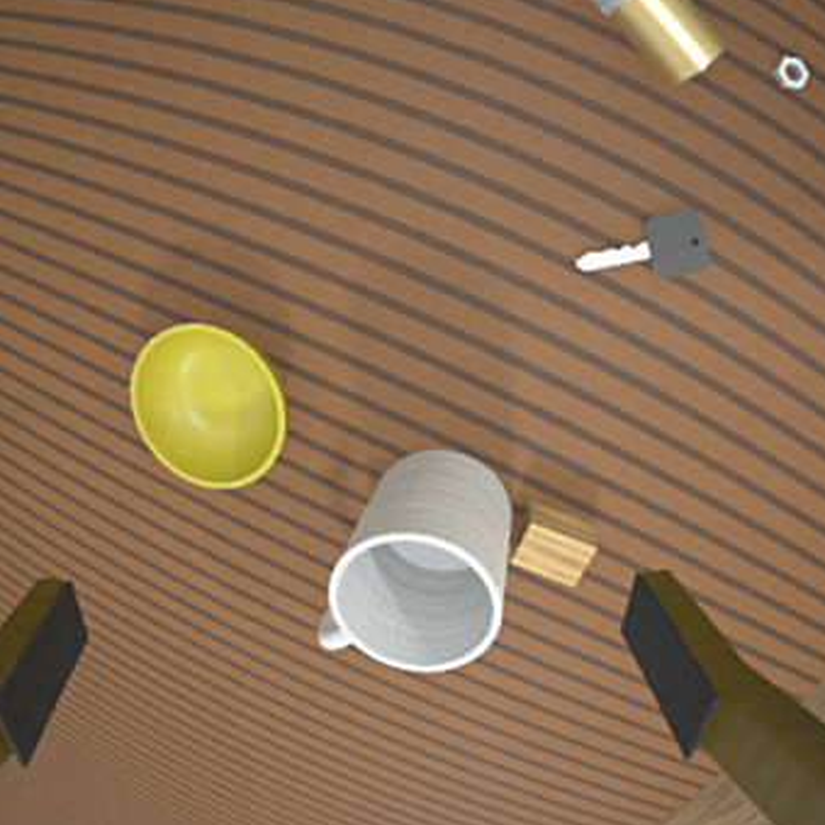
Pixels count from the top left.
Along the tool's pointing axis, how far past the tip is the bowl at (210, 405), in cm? 23.6 cm.
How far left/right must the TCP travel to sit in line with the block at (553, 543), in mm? Best guess: 99 mm to the right.
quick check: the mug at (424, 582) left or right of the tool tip Right for the mug at (424, 582).
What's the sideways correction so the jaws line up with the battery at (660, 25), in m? Best guess: 0.117 m to the right.
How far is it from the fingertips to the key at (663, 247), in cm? 22.7 cm in a straight line.
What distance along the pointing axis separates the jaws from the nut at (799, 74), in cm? Roughly 15.7 cm.
